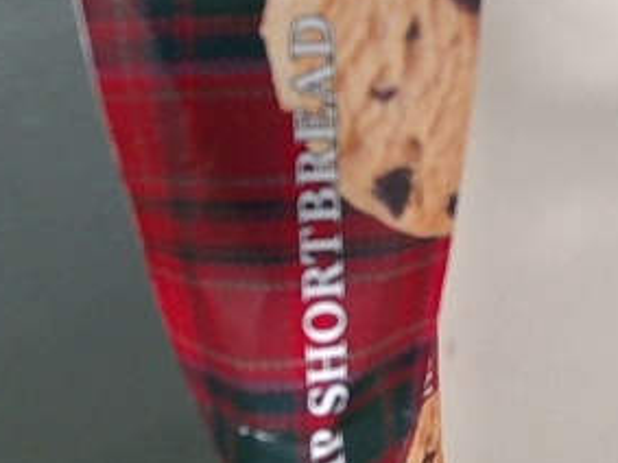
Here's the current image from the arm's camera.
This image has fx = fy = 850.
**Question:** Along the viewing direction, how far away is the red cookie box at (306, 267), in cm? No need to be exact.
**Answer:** 9 cm

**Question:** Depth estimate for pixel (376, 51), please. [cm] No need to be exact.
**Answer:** 8 cm

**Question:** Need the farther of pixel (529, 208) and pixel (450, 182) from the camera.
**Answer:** Pixel (529, 208)

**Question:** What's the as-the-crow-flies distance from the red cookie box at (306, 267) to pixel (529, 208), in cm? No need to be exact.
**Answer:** 20 cm

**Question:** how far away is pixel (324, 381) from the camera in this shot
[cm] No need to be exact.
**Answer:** 9 cm

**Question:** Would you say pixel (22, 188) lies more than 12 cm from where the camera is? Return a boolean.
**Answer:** True

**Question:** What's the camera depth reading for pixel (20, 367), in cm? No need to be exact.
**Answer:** 28 cm

